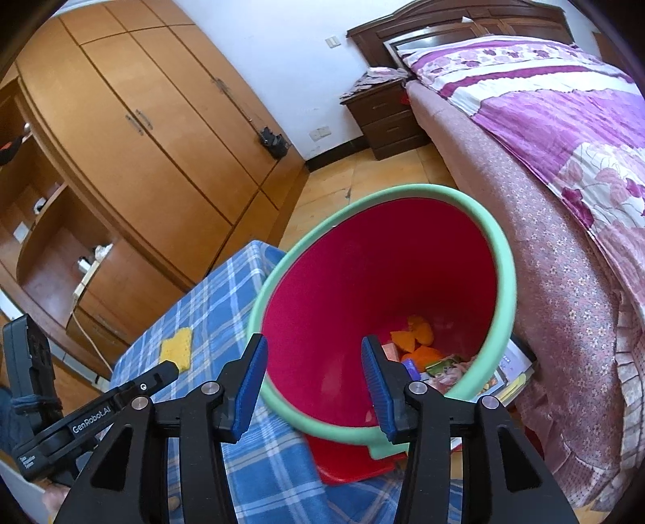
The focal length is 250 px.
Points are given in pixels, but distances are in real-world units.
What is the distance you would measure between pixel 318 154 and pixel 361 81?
0.815 meters

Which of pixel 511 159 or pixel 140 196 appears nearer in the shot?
pixel 511 159

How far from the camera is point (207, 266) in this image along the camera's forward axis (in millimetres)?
1054

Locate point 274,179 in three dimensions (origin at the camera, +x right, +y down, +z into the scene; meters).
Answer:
(-0.298, -0.672, 1.637)

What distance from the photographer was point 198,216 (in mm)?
1049

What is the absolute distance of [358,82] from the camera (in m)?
1.357

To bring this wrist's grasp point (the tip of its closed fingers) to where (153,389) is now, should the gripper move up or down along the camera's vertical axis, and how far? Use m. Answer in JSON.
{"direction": "down", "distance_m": 0.052}

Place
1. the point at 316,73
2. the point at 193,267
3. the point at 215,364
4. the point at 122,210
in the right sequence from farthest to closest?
the point at 316,73 → the point at 193,267 → the point at 122,210 → the point at 215,364

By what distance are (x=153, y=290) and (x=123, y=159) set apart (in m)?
0.578

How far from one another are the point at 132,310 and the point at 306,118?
6.136 ft

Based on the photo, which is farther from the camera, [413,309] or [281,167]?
[281,167]

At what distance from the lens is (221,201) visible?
3.903 feet

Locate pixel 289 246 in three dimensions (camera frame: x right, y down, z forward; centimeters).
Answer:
(-16.4, -17.7, 149.1)

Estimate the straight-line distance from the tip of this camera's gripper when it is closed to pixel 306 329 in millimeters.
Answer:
176

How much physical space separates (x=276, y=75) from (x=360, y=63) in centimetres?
66.5

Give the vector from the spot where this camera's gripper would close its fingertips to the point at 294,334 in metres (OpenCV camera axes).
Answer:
(-0.027, 0.031, 0.154)

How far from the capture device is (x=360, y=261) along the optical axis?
0.317 metres

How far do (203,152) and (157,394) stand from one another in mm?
1218

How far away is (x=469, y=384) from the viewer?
4.41 inches

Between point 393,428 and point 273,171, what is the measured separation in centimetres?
179.9

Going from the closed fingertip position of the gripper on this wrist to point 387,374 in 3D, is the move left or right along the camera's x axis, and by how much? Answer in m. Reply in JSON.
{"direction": "right", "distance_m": 0.025}

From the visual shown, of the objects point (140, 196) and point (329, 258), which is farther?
point (140, 196)

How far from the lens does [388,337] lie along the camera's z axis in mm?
400

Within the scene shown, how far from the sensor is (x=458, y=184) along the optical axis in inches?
30.52

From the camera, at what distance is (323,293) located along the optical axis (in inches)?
12.57

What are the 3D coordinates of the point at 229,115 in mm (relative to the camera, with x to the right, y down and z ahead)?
(-576, -1051, 1320)

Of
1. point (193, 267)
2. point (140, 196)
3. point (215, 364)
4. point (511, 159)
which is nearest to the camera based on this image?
point (215, 364)
